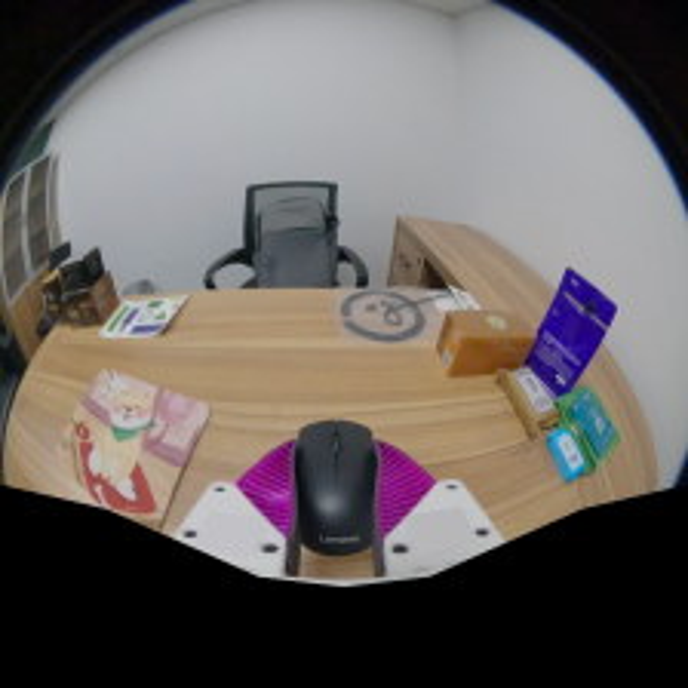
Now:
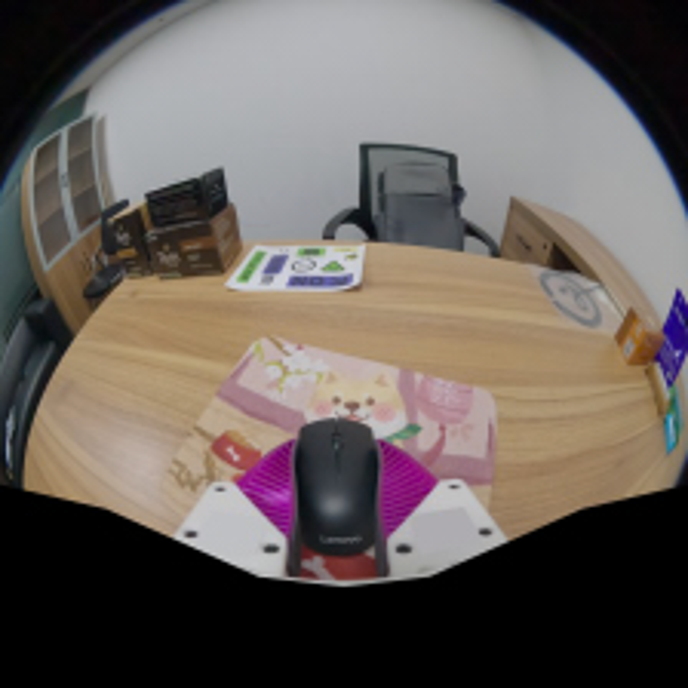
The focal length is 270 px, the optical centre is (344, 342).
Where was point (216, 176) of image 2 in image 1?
[94, 256]
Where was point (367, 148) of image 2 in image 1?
[253, 190]
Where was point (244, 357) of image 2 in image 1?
[94, 381]
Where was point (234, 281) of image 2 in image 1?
[105, 330]
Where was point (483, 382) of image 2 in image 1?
[211, 398]
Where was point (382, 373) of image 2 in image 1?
[150, 391]
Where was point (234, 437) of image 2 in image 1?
[83, 424]
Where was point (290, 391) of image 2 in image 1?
[108, 400]
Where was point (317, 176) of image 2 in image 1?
[222, 216]
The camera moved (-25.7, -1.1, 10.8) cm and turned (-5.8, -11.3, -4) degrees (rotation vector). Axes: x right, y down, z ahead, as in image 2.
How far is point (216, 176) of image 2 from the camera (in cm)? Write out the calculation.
Same point in image 1: (94, 256)
Lens distortion: too large to triangulate
Estimated depth ≈ 31.5 cm
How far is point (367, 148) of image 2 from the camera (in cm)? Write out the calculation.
Same point in image 1: (253, 190)
Lens distortion: too large to triangulate
Estimated depth ≈ 89.9 cm
